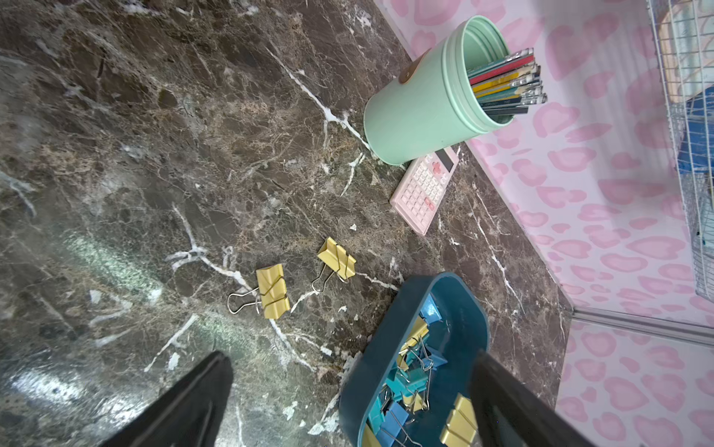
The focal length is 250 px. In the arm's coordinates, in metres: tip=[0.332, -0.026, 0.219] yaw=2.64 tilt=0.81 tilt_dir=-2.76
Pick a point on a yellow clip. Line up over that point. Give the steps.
Yellow clip: at (333, 255)
Going straight down, the gripper lands at: (242, 296)
Error right in the image ≈ 0.096 m
Error up in the image ≈ 0.040 m
Image right, in the arm's axes = (cos(yaw), sin(yaw)) = (cos(2.64), sin(2.64)) = (-0.877, 0.481)
Image up, in the arm's axes = (-sin(yaw), cos(yaw)) = (-0.481, -0.877)
Move = error right × image right + error up × image up = 0.096 × (-0.877, 0.481) + 0.040 × (-0.481, -0.877) = (-0.103, 0.011) m
Goal = tip + move = (0.332, -0.026) + (-0.103, 0.011) = (0.229, -0.015) m
Distance to move = √((-0.103)² + 0.011²) = 0.104 m
Lined up to begin with (within 0.02 m)? 0.104 ≥ 0.02, so no
